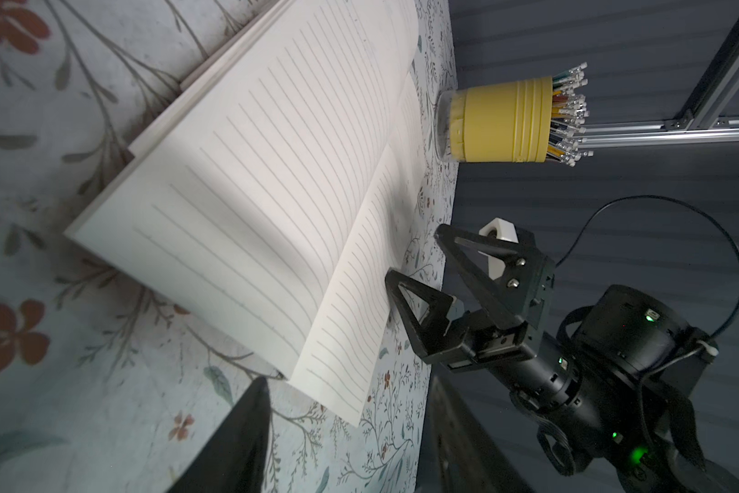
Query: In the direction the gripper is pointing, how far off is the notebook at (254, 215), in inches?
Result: Approximately 2 in.
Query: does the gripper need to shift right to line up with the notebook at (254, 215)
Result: No.
